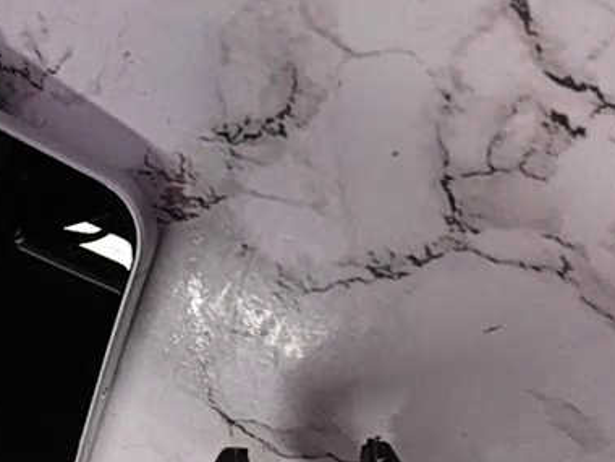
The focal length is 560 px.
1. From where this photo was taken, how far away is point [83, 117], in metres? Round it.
Approx. 0.11 m.
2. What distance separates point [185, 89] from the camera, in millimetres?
Approx. 101 mm.
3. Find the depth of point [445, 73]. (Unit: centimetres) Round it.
Approx. 9 cm.
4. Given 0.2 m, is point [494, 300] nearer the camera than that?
Yes.
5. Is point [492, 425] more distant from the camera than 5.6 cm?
Yes.
